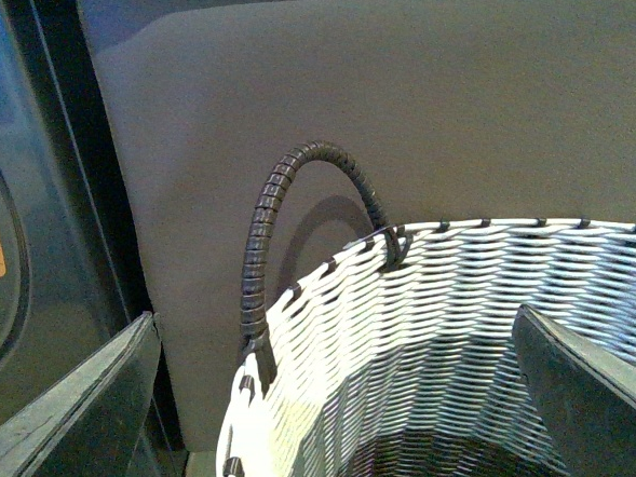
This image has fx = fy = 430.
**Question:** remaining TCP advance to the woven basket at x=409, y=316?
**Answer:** 0.185 m forward.

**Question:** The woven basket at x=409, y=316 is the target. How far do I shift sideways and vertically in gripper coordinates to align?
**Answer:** You'd move 0.087 m right and 0.167 m down.

